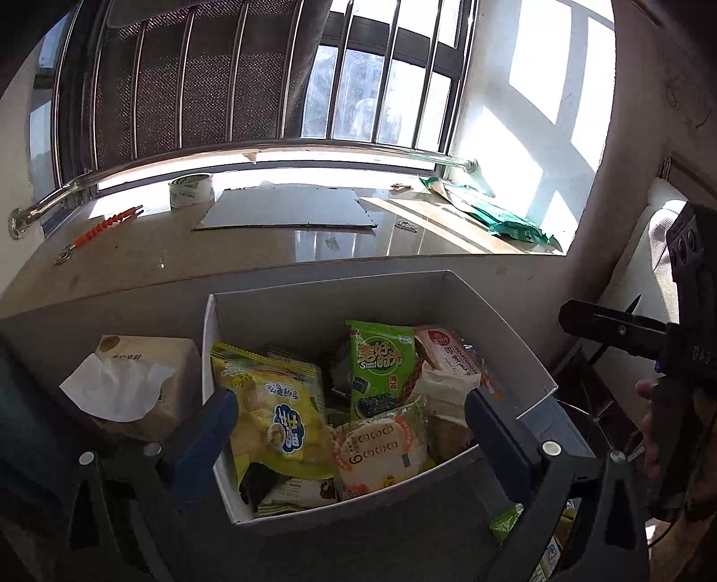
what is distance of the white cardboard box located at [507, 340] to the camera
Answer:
Roughly 268mm.
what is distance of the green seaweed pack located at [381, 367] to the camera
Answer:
Roughly 270mm.
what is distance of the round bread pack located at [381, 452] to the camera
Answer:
Roughly 197mm.
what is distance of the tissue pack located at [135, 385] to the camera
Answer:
Roughly 186mm.
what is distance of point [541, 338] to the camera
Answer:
Roughly 798mm.
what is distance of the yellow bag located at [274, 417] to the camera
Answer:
Roughly 184mm.
